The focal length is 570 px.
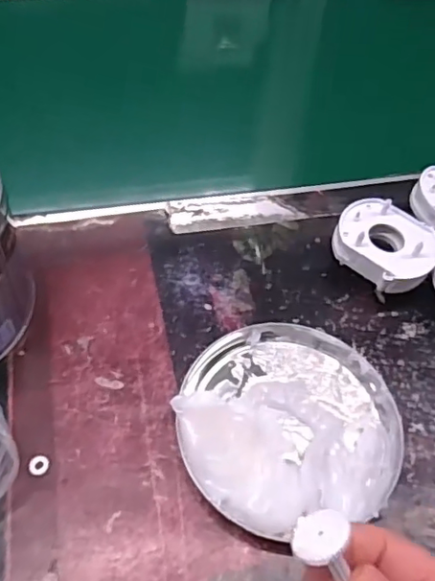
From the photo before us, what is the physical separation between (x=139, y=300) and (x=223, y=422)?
11.7 centimetres

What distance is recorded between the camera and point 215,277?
0.418 metres

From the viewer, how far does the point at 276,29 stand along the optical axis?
0.886 m

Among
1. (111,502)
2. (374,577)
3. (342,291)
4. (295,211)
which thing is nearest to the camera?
(374,577)

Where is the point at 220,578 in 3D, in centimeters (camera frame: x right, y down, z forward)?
(0.1, 14.6, 30.3)

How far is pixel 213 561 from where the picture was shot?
12.12 inches

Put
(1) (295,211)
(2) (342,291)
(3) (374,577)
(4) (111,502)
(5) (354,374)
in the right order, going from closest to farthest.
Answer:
(3) (374,577)
(4) (111,502)
(5) (354,374)
(2) (342,291)
(1) (295,211)

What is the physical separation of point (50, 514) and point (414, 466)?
20.7 centimetres

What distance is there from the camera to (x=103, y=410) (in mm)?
350

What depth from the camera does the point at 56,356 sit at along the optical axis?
0.368 meters

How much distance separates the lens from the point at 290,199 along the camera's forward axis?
0.475 metres

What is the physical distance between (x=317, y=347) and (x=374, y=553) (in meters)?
0.177

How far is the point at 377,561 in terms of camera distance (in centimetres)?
21.6

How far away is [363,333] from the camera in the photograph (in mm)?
396

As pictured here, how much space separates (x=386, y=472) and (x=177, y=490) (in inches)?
4.66

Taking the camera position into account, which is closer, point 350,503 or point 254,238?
point 350,503

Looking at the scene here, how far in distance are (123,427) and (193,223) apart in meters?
0.172

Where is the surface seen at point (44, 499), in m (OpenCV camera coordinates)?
(-0.095, 0.114, 0.320)

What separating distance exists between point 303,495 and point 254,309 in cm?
12.8

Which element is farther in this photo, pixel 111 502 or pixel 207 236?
pixel 207 236

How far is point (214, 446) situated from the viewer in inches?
12.68

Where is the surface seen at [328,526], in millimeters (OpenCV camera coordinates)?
(37, 79, 200)

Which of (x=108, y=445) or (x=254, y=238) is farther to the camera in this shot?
(x=254, y=238)
